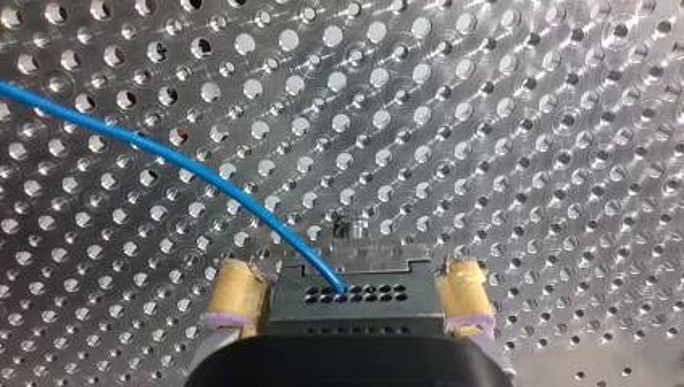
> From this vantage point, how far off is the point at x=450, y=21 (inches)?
approx. 8.5 inches
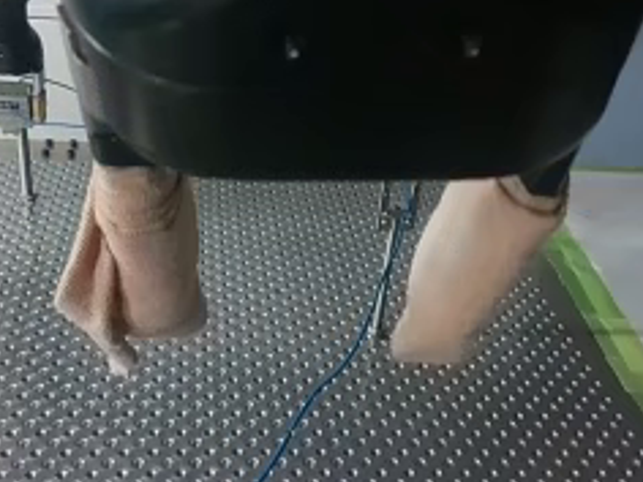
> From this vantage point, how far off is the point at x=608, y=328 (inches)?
approx. 30.6 inches
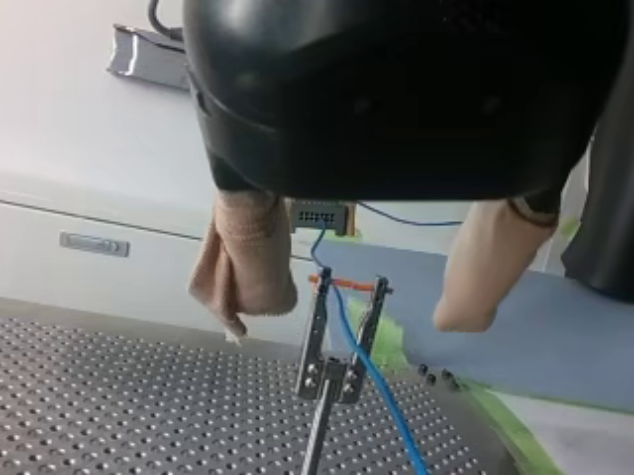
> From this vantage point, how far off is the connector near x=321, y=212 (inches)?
approx. 18.9 inches
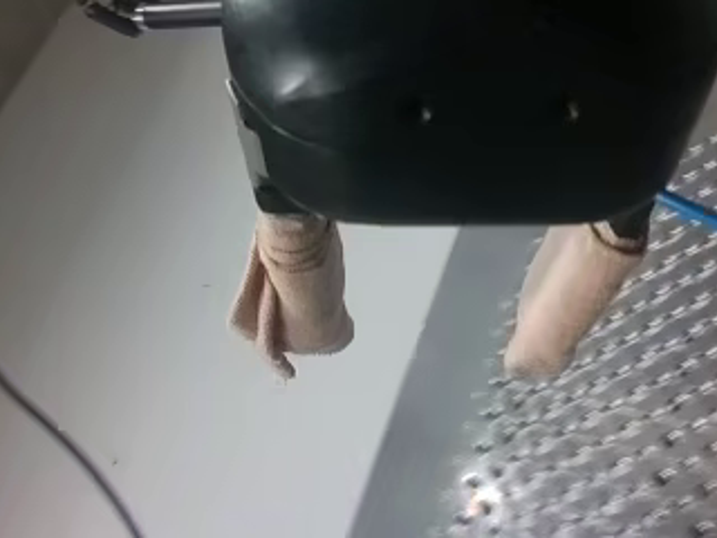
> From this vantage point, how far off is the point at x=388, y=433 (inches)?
approx. 15.7 inches
